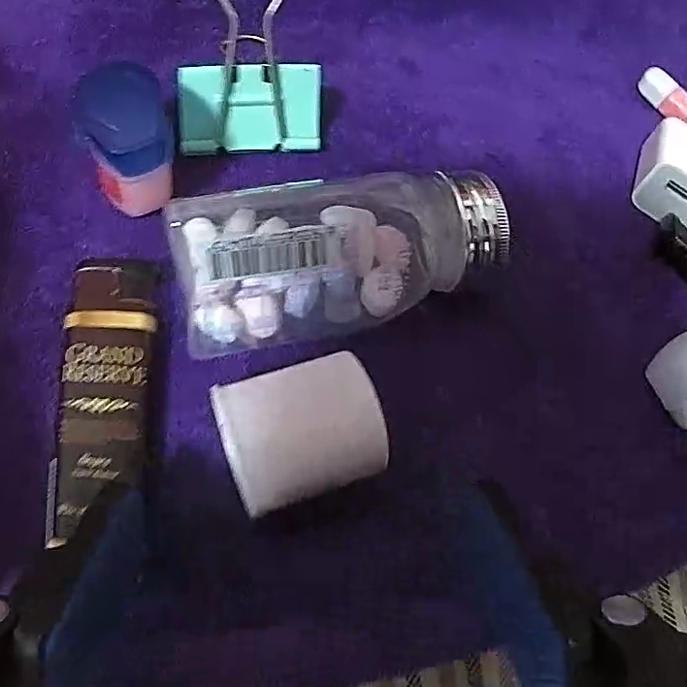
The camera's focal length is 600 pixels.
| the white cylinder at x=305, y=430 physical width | 3 centimetres |
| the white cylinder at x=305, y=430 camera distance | 12 centimetres |
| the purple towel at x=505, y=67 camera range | 20 centimetres |
